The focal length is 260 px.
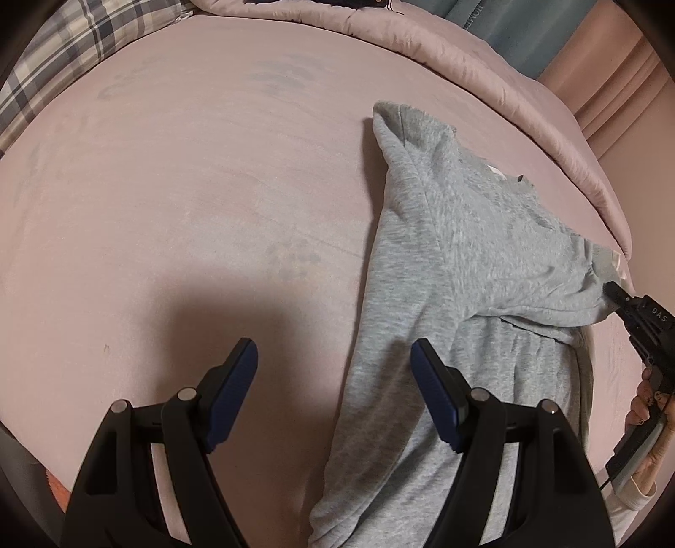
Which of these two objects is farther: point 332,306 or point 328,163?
point 328,163

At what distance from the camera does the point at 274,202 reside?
0.167 meters

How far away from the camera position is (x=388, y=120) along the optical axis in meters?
0.191

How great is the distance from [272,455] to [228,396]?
0.062 meters

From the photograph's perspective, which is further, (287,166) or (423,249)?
(287,166)

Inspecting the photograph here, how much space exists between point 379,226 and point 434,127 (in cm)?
10.1

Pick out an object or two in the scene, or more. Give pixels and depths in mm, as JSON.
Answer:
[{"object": "small grey fleece sweatshirt", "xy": [464, 270], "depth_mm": 144}, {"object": "pink bedsheet", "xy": [190, 202], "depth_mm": 149}]

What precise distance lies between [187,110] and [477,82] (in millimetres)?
522

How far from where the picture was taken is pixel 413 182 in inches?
6.08

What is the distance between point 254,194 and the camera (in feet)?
0.541

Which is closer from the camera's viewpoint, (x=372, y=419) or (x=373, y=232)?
(x=372, y=419)

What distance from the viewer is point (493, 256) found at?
157 mm

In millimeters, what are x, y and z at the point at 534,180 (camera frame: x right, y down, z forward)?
(322, -159, 313)

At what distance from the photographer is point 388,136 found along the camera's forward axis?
181 mm

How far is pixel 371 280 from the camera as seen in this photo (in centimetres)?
14.8

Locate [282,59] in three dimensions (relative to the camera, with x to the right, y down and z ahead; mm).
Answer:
(-74, -290, 248)

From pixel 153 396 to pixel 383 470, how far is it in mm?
126

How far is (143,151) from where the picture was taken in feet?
0.489
